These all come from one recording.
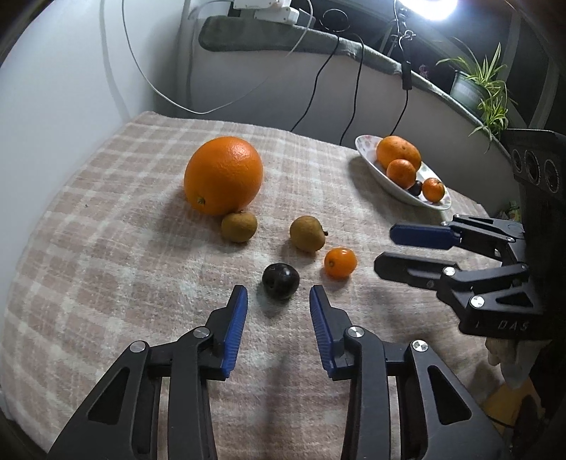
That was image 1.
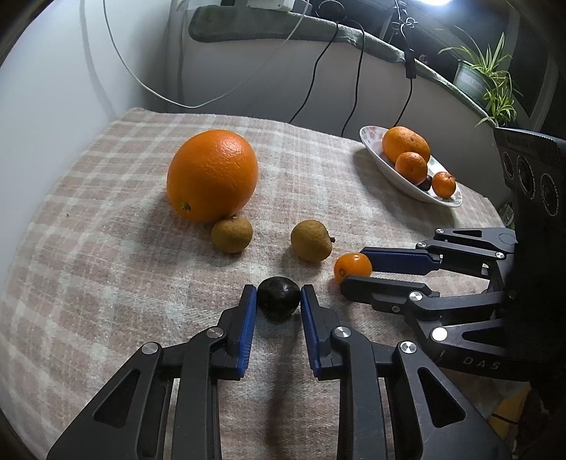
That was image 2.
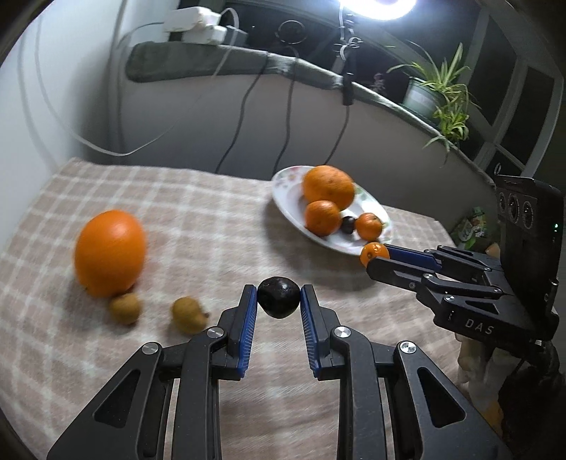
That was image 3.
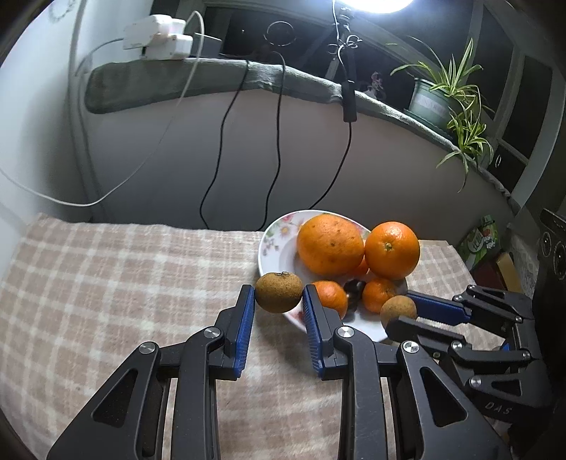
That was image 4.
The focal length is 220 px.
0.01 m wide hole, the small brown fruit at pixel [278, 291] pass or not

no

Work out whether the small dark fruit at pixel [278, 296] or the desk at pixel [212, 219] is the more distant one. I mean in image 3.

desk

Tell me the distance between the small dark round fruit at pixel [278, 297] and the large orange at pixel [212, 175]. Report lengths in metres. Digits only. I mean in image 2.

0.080

